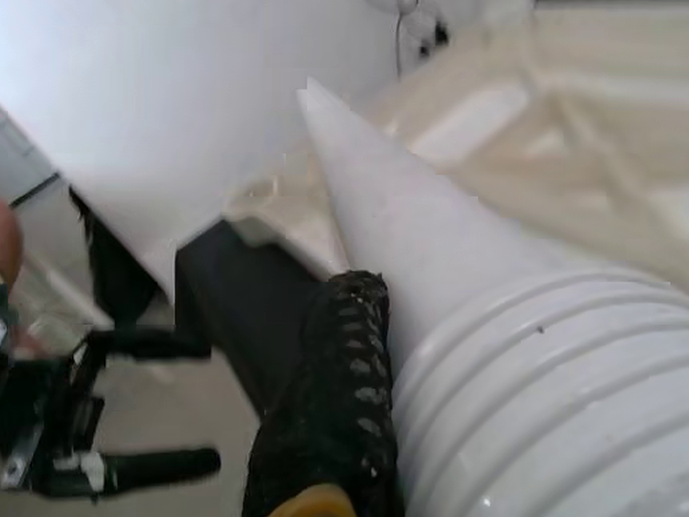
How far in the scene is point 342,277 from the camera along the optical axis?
9.2cm

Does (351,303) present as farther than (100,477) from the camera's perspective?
No

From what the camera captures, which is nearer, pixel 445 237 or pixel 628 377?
pixel 628 377

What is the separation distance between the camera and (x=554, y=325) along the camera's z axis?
7.4 centimetres

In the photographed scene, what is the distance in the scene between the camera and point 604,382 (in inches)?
2.89

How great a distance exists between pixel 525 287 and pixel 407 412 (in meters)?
0.024

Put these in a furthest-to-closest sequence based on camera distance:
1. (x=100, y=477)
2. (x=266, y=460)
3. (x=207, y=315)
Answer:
(x=207, y=315) > (x=100, y=477) > (x=266, y=460)

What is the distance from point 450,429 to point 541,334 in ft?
0.059

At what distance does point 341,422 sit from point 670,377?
4.5 centimetres

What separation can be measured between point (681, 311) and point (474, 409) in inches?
1.33

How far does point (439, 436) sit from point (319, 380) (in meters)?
0.019

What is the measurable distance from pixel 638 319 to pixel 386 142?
0.108m

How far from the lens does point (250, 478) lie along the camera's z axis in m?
0.066

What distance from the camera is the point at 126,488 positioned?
0.274m

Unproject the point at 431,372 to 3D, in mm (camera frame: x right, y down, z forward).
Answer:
(12, 16, 75)

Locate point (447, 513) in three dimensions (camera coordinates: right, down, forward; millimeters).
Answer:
(14, 34, 72)

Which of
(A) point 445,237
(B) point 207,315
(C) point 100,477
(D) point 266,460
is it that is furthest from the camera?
(B) point 207,315

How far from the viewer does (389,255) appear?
11.0 centimetres

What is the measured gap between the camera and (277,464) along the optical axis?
6.5 cm

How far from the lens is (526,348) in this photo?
74 millimetres

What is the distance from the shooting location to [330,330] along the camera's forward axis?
76 millimetres

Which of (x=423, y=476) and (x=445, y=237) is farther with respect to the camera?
(x=445, y=237)

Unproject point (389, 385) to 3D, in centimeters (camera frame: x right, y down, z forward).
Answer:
(0.6, 1.7, 7.3)
